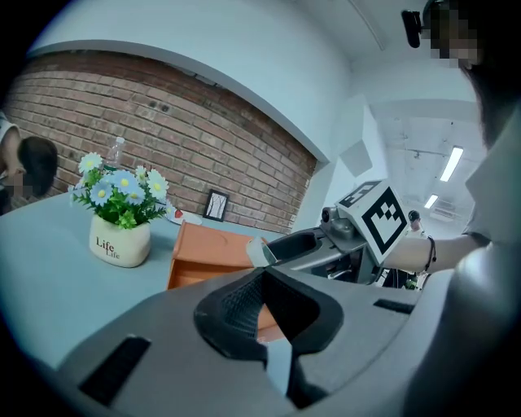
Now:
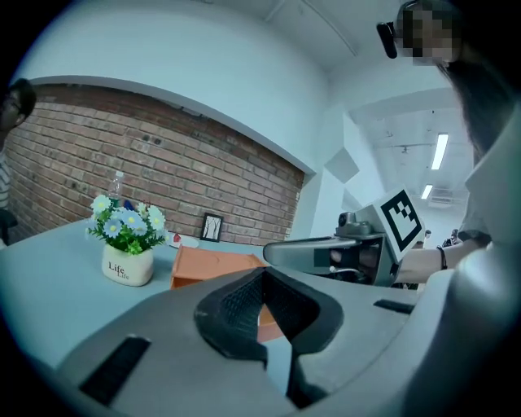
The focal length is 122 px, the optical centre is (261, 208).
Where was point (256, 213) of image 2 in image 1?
[263, 196]
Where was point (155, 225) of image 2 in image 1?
[155, 192]
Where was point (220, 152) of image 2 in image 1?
[232, 126]
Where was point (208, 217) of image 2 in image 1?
[214, 195]
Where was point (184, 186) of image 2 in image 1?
[190, 158]
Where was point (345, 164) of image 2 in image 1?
[360, 157]
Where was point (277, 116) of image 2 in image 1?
[297, 96]
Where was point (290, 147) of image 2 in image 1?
[307, 130]
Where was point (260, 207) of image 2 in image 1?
[269, 189]
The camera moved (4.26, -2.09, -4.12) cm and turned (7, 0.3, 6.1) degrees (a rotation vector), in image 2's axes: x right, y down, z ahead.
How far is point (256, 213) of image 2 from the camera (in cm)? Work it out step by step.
In image 1: (263, 196)
Lens distortion: small
Without the rotation = (263, 196) rotated by (-7, -0.3, -6.1) degrees = (262, 211)
Disparity in x = 262 - 256 = 6 px, too small to triangulate
Depth by eye ≈ 83.6 cm
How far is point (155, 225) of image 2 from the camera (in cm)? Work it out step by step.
In image 1: (155, 192)
Lens distortion: too large to triangulate
Depth by eye ≈ 18.8 cm
